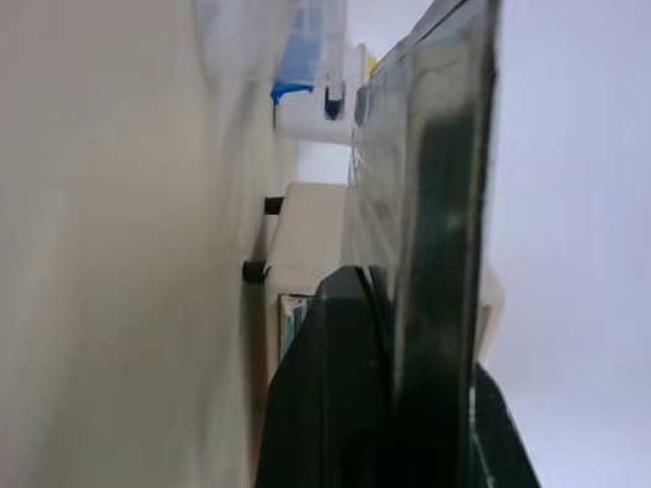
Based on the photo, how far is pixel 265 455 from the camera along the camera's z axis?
61mm

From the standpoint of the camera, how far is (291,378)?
66mm

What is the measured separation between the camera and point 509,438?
0.212 ft

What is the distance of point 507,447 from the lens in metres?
0.064
